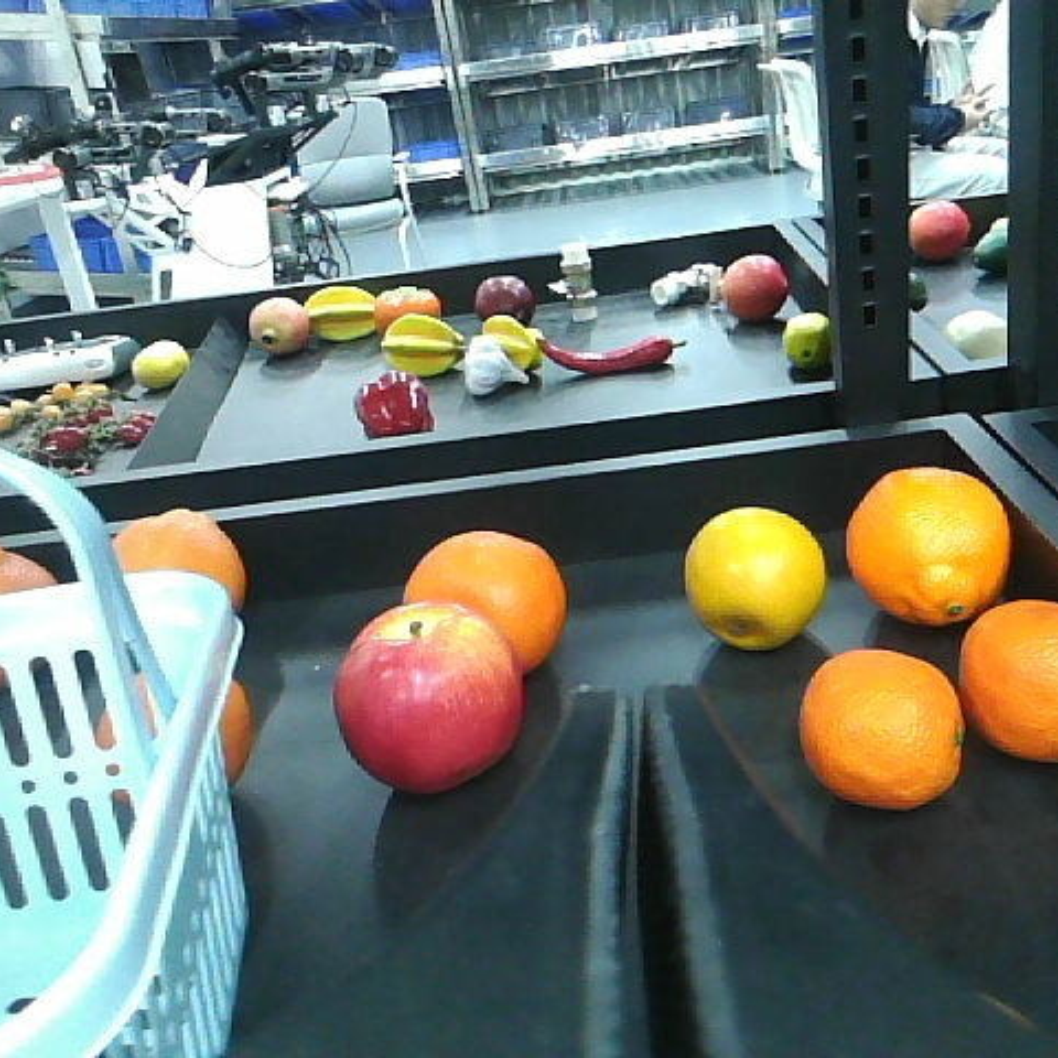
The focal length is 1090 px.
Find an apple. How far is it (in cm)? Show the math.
Position in the image: (428, 684)
Edges: (339, 725), (519, 665)
Apparent size = √((519 − 339)² + (725 − 665)²) = 190 px
Real size ≈ 9.2 cm
Depth = focal length × real size / apparent size = 1090 × 9.2 / 190 = 52.8 cm
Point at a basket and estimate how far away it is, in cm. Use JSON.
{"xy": [87, 898], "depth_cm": 49.5}
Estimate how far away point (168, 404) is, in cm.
115.3
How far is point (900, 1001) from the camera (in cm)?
6.2
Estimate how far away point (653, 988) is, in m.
0.078
